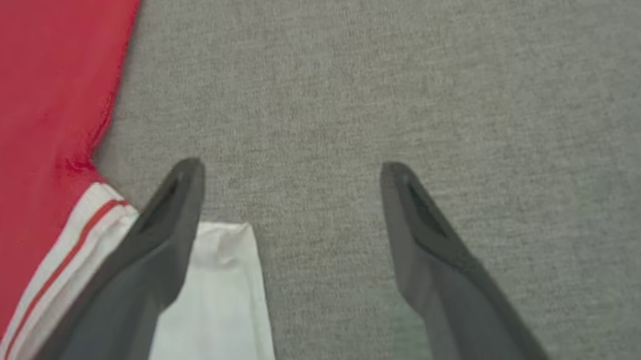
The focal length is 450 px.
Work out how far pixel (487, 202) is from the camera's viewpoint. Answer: about 15.4 cm
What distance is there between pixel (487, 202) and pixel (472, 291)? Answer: about 8.5 cm
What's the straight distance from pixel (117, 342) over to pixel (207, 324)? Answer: about 9.0 cm
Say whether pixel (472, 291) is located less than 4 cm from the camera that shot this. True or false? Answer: false
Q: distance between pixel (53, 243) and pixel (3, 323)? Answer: about 3.2 cm
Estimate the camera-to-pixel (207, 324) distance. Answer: about 15.2 cm
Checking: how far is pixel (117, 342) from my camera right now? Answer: about 6.5 cm
